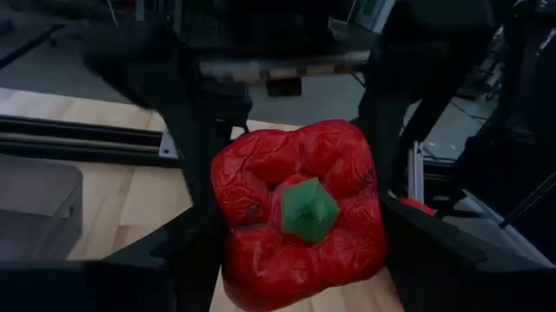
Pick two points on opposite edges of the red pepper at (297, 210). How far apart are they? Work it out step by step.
Physical span ≈ 5.5 cm
Opposite edges: (285, 132), (310, 295)
Span in the image = √((310 - 285)² + (295 - 132)²) = 165 px
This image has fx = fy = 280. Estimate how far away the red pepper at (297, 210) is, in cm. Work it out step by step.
Depth = focal length · physical span / span in the image = 280 · 5.5 / 165 = 9.3 cm
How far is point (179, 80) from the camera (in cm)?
13.0
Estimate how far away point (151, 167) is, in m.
0.443
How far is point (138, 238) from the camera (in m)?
0.341
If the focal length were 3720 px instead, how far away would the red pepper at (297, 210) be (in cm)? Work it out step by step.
Depth = focal length · physical span / span in the image = 3720 · 5.5 / 165 = 124.0 cm
